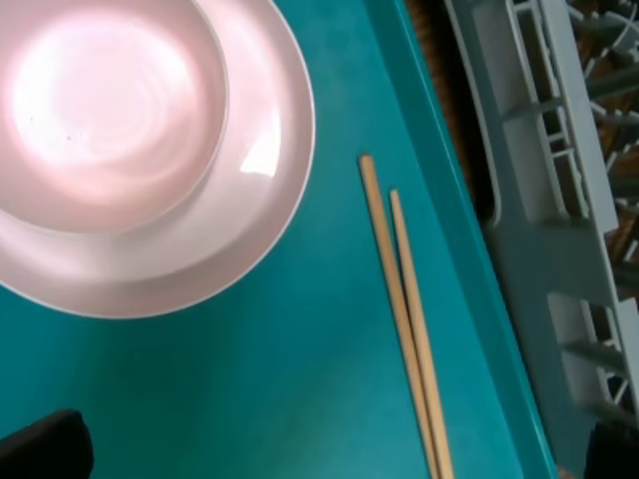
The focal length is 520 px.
Q: How much farther forward along the approach axis is the plate at [140, 274] than the fingertips in cm? Digits only.
A: 16.3
Q: In gripper-forward terms, how far away is the teal tray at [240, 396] from the tips in cm? Digits only.
A: 15.2
Q: I need to know whether the bowl at [76, 76] is less than 14 centimeters from the hand's fingertips. (Y/N)
A: N
Q: Is the arm lined up on the plate at [140, 274], give or take 5 centimeters? (Y/N)
A: N
